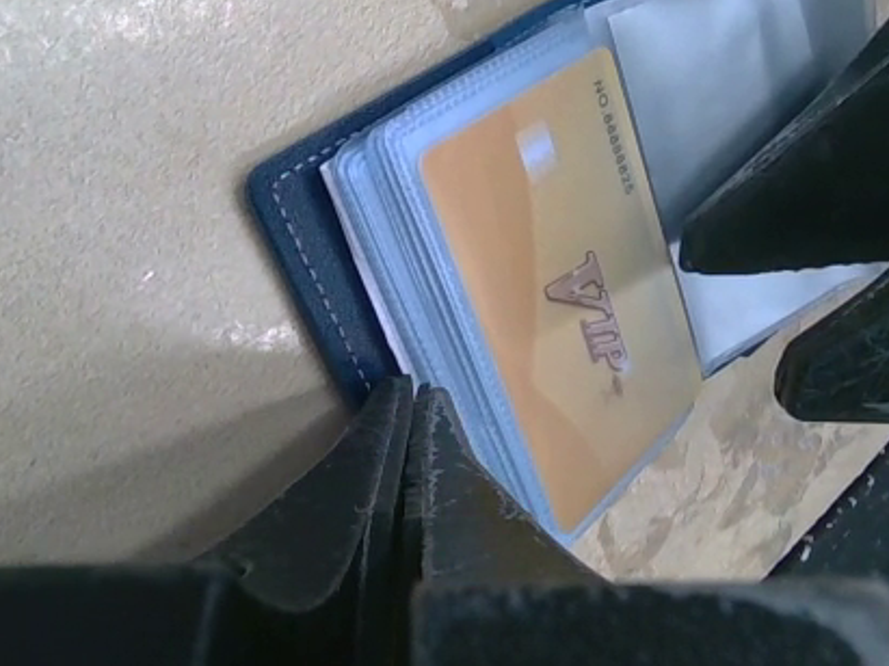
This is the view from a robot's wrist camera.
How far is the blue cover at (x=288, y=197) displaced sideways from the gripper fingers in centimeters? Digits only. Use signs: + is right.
-1.9

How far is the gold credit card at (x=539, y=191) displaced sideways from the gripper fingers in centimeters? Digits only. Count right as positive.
2.3

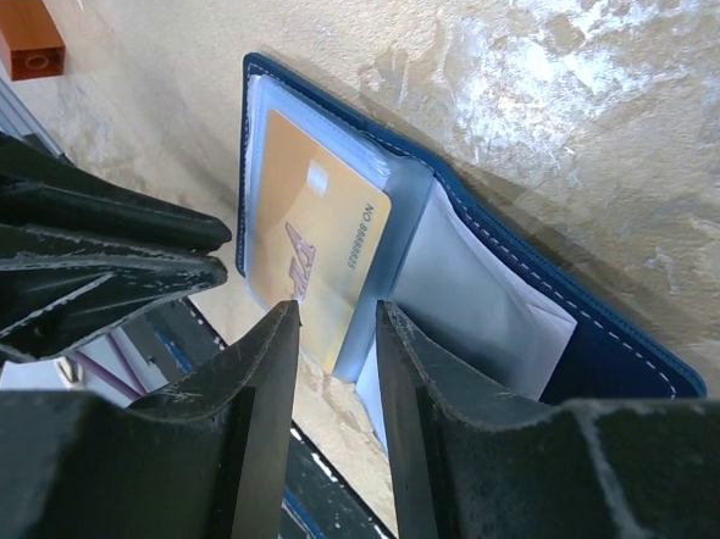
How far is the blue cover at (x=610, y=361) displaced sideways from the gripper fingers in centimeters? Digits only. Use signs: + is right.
5.7

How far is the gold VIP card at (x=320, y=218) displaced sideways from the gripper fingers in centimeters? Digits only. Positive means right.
-0.5

